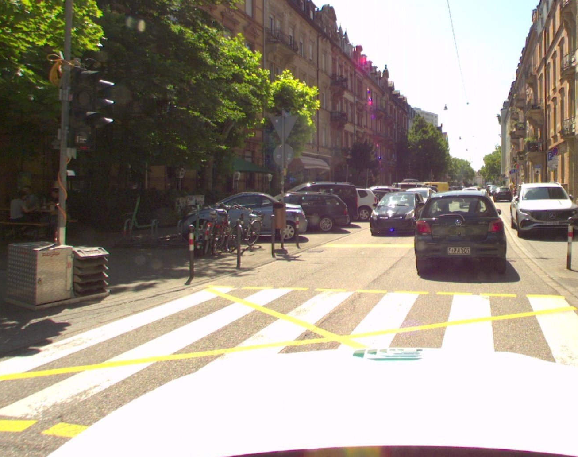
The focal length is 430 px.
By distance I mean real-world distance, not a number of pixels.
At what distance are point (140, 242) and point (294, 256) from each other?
3981 mm

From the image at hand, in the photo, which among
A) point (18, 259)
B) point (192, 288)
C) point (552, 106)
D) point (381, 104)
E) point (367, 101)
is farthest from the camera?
point (381, 104)

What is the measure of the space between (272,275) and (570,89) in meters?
23.5

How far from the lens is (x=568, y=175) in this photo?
77.1ft

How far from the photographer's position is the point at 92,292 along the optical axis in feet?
23.2

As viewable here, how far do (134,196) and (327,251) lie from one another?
737 centimetres

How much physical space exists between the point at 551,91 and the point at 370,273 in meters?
30.7

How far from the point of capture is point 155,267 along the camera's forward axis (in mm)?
9386

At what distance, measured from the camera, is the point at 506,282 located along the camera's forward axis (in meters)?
6.43

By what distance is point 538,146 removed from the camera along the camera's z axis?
31753 millimetres

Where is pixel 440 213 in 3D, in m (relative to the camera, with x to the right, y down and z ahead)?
(3.06, -0.28, 8.21)

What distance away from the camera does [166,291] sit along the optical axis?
7.40m

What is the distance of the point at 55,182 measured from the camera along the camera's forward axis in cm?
1751

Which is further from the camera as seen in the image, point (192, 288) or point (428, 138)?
point (428, 138)

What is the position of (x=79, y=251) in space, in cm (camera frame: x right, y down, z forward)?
(-282, 28, 692)

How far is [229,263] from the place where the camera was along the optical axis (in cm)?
982

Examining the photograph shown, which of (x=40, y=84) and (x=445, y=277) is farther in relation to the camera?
(x=40, y=84)

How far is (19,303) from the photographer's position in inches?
267

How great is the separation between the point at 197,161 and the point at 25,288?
7.25 meters

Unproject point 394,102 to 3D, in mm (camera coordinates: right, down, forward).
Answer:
(17427, -20423, 67039)

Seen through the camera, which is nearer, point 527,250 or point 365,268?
point 365,268

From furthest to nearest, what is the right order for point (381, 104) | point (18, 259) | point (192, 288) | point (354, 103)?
point (381, 104) → point (354, 103) → point (18, 259) → point (192, 288)

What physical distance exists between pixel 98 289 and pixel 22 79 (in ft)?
11.2
